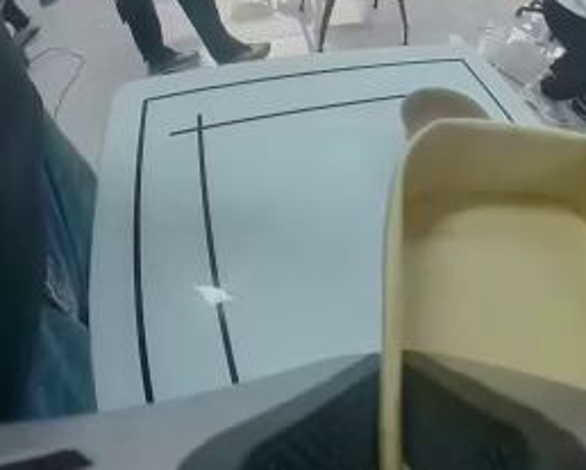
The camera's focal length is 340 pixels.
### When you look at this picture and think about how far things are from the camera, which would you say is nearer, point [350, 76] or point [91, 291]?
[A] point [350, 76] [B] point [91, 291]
B

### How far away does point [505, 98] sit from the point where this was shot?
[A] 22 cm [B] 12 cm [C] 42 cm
C

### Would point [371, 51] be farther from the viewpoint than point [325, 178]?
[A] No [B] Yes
B

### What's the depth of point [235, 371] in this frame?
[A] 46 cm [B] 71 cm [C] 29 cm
C

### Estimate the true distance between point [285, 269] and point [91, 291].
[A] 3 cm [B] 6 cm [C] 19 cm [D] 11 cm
C

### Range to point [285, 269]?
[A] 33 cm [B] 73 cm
A

